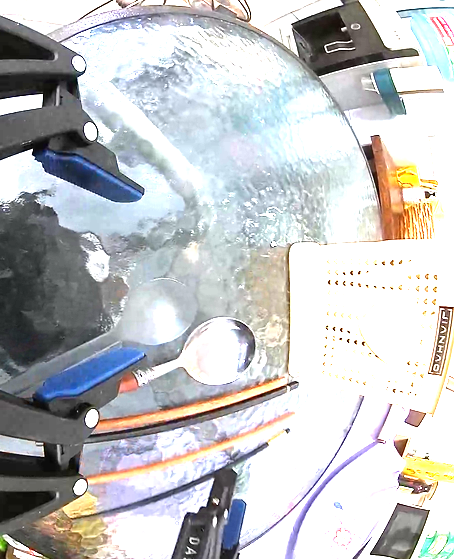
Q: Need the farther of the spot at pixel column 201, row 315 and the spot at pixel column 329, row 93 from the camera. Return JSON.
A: {"estimate": "spot at pixel column 329, row 93"}
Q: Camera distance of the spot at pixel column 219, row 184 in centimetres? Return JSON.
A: {"estimate_cm": 17.2}
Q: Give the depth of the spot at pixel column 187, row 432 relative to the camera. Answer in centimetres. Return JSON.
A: {"estimate_cm": 16.1}
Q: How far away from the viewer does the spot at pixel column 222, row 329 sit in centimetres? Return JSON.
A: {"estimate_cm": 15.5}
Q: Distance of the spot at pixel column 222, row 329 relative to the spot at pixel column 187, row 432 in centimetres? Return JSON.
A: {"estimate_cm": 8.4}
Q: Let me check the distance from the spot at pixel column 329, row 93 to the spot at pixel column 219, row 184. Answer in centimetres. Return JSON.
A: {"estimate_cm": 35.5}
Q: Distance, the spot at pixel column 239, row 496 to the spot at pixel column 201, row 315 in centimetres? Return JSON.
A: {"estimate_cm": 23.2}
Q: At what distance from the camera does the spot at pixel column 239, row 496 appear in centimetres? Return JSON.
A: {"estimate_cm": 21.5}
